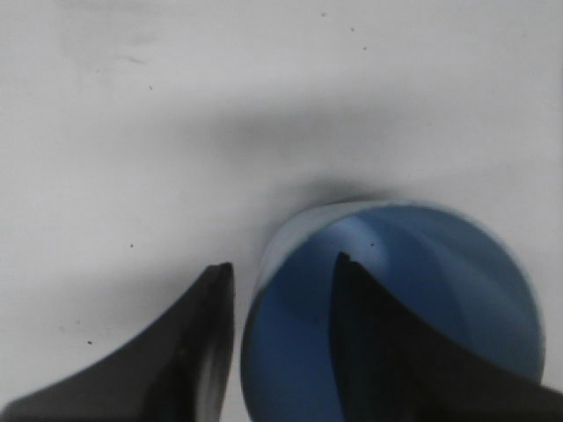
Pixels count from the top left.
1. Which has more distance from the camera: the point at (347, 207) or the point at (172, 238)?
It's the point at (172, 238).
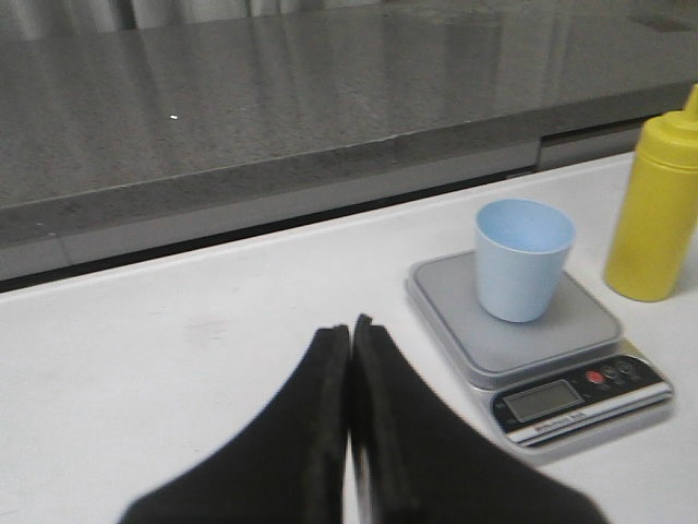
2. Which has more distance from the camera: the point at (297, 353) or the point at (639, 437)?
It's the point at (297, 353).
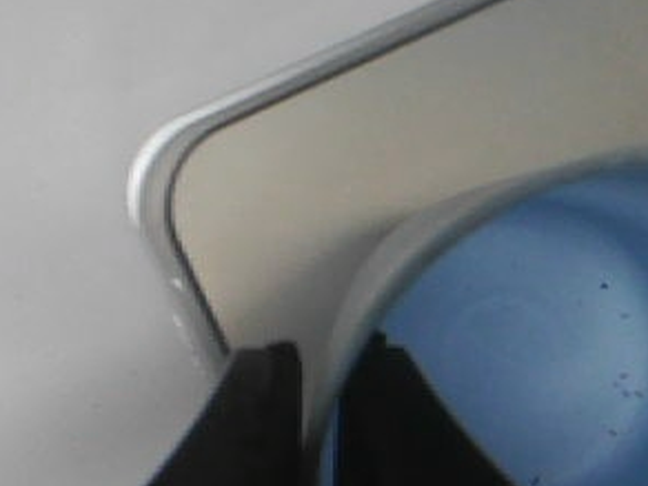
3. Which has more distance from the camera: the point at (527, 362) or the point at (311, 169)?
It's the point at (311, 169).
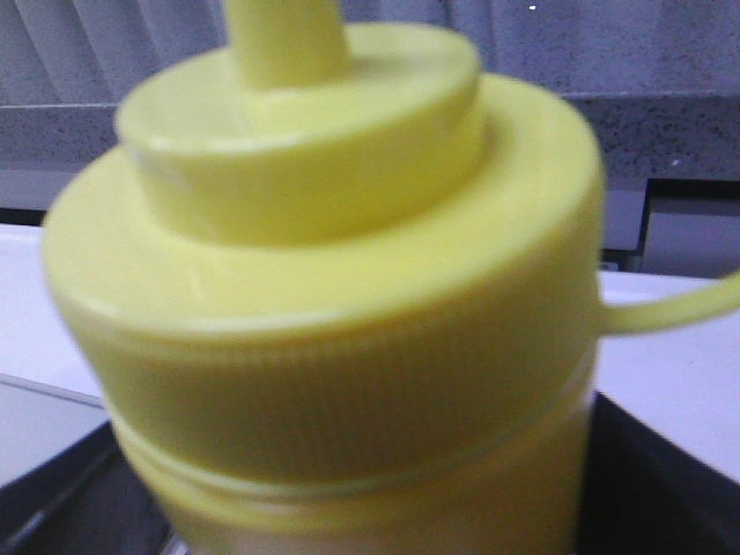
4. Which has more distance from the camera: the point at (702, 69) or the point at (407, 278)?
It's the point at (702, 69).
